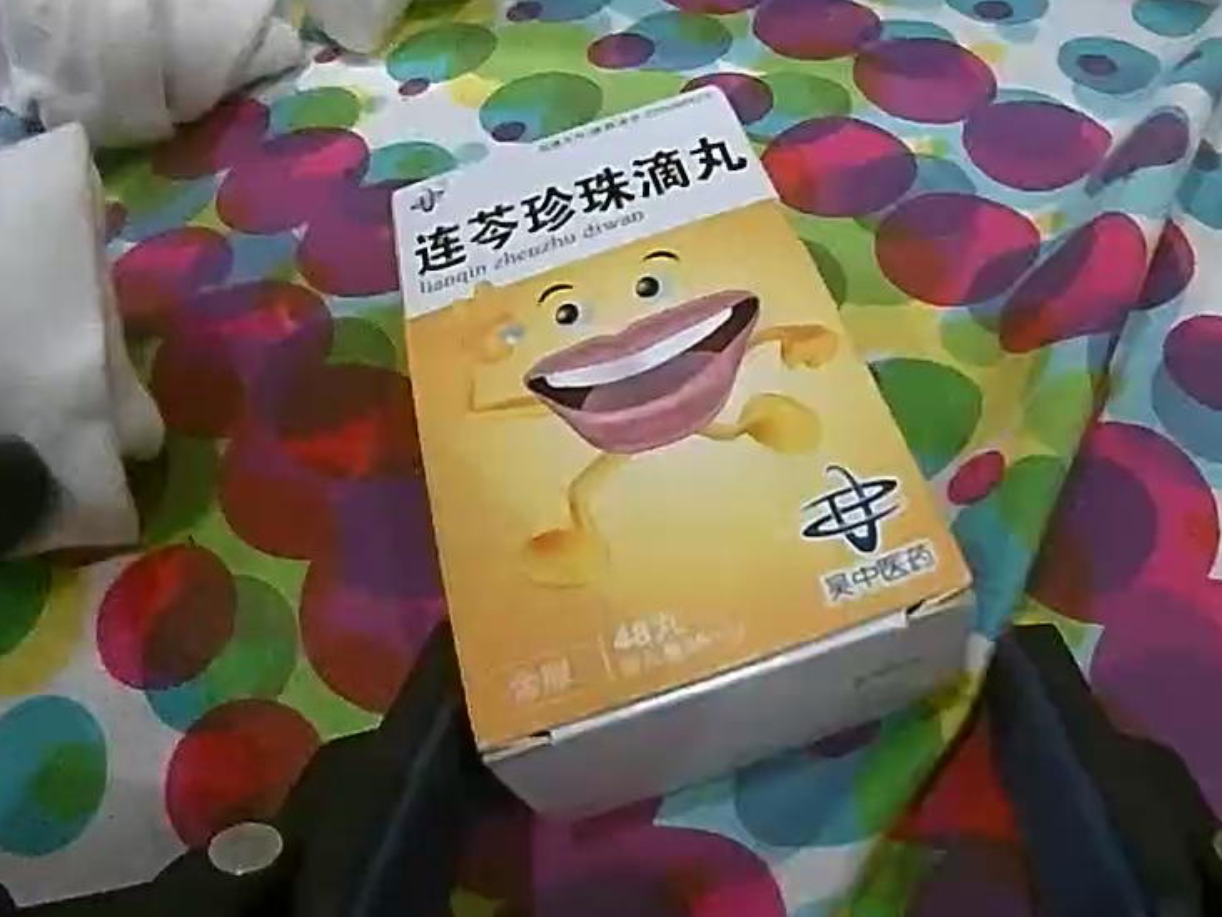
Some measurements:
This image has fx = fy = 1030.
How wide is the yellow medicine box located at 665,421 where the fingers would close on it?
~4.9 cm.

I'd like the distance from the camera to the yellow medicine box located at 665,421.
~11.1 cm.

